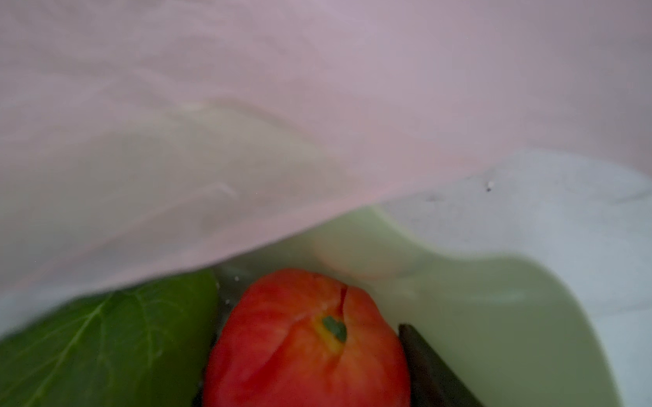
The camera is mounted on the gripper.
Compared to point (427, 50), how much farther from the lens is point (568, 258) in metres? Answer: That's about 0.022 meters.
How far is the red toy peach at (305, 354) away from point (519, 223) in metres? Answer: Around 0.104 meters.
How much distance lies between point (90, 25) and point (333, 110), point to point in metres? Answer: 0.103 meters
